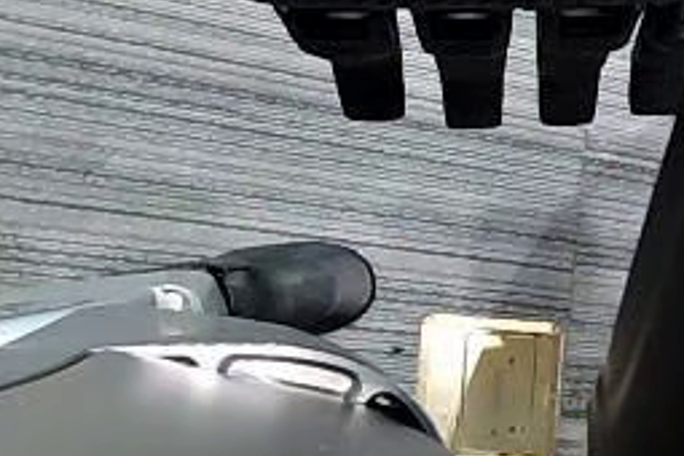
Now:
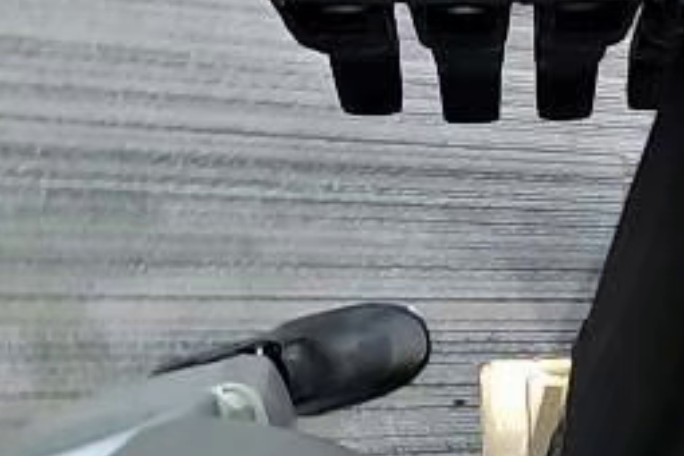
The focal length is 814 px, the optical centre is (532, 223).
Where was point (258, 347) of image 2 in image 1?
[202, 267]
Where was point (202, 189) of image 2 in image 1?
[161, 107]
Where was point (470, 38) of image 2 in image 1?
on the gripper
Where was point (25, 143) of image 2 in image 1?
out of view
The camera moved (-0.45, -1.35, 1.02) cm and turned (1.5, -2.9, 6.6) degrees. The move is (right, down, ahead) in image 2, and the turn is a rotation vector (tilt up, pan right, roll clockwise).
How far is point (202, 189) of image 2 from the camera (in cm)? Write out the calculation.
Match in image 1: (161, 107)
Lens distortion: small
With the camera's turn undone = (161, 107) rotated by (-1.5, 2.9, -6.6) degrees = (201, 171)
Parallax in y = 171 - 189 = -18 px
Pixels from centre = 171 - 223 = -52 px
Depth = (focal length · move down - pixels from centre · move ahead) / parallax = (814 · (-1.35) - (-52) · 1.02) / (-18) = (-1098.9 - (-53.04)) / (-18) = -1045.86 / (-18) = 58.1 cm
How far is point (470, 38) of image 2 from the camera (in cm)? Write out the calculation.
Match in image 1: it moves with the camera, so can't triangulate
Depth ≈ 13.5 cm
